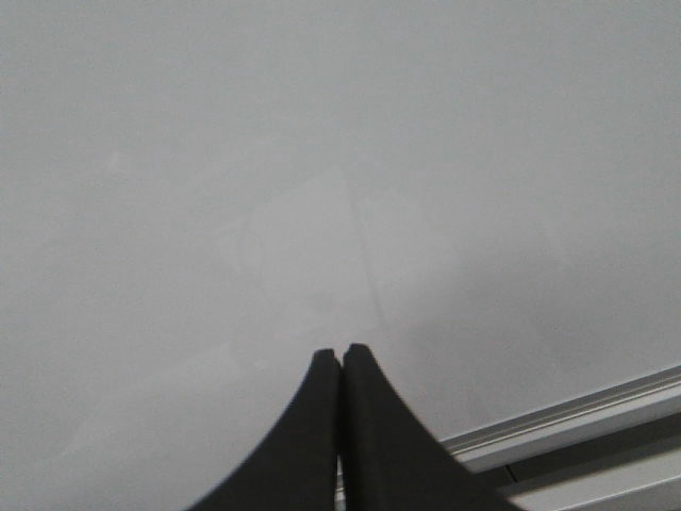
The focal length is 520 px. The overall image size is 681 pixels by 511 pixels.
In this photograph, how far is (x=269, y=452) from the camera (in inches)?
2.92

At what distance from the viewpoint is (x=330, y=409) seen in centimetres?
8.6

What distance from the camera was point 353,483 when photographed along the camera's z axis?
0.075m

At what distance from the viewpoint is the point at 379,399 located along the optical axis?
0.291 ft

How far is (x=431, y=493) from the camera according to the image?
6.3cm

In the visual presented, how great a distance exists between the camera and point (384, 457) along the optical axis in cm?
7.2

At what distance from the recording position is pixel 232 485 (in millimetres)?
66

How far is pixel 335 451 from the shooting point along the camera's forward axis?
0.076 m
